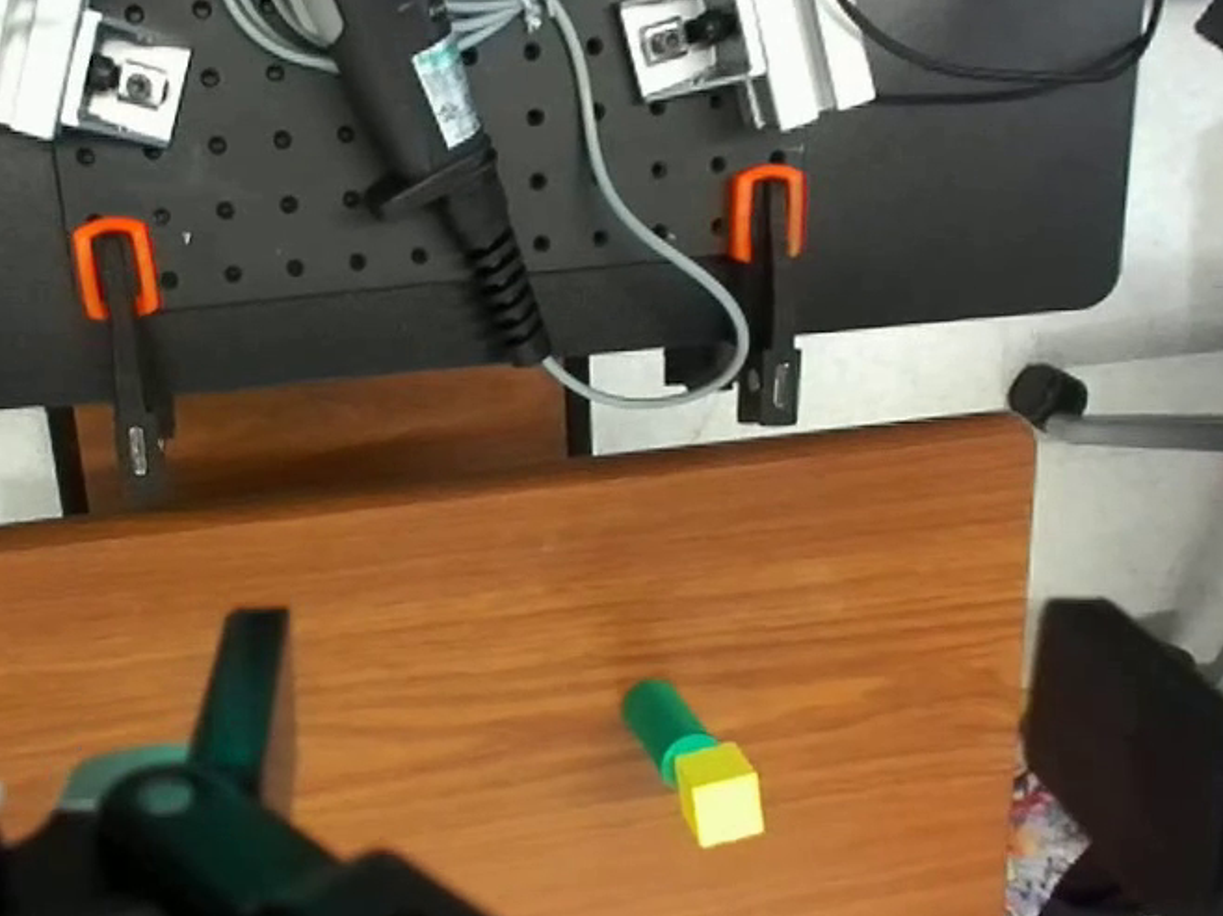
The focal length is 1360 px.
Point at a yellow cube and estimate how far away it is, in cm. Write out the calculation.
Location: (714, 779)
Edge pixels: (709, 748), (730, 840)
Size in the image = √((730 − 709)² + (840 − 748)²) = 94 px
Physical size ≈ 4.1 cm
Distance from the camera = focal length × physical size / size in the image = 1360 × 4.1 / 94 = 59.3 cm
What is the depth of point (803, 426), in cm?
149.8
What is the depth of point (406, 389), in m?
0.74
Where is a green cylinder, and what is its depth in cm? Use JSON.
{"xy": [657, 714], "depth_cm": 65.4}
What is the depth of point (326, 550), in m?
0.63
